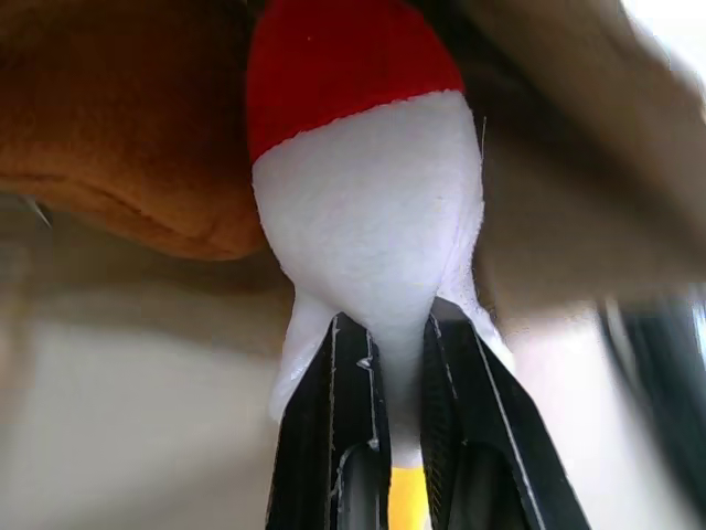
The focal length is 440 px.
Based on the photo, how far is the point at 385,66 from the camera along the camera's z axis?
0.077 metres

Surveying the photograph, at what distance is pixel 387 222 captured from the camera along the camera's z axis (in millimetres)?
75

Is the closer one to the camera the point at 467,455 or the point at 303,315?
the point at 467,455

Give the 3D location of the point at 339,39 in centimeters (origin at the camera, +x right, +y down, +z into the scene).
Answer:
(-0.2, -4.2, 8.1)

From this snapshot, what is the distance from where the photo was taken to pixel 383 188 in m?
0.075

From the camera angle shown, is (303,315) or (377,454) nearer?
(377,454)

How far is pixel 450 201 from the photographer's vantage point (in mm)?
74

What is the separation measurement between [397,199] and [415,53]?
28 mm

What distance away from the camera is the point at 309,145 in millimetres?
80

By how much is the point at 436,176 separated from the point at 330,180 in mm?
18

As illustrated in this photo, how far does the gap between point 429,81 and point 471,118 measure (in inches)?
0.42

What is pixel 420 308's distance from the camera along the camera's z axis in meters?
0.077

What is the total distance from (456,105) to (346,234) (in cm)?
3.1

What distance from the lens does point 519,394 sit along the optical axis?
0.218 feet

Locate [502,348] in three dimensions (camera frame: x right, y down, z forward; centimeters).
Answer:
(3.2, 1.7, 9.0)

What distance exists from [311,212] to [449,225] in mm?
24

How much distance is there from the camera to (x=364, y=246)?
76mm

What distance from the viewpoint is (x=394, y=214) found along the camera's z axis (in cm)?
7.5

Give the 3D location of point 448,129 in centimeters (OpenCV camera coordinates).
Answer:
(1.7, -2.3, 7.5)

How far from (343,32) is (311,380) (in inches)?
2.47
